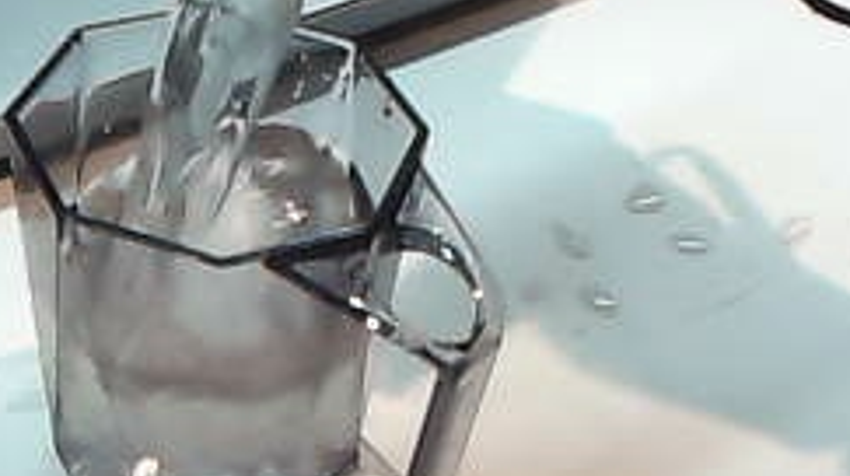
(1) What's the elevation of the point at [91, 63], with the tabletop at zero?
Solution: 3.9 inches
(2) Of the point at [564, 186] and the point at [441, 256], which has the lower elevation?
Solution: The point at [564, 186]
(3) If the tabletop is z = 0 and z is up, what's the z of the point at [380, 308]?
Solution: 3.6 inches
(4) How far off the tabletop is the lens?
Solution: 11.5 inches
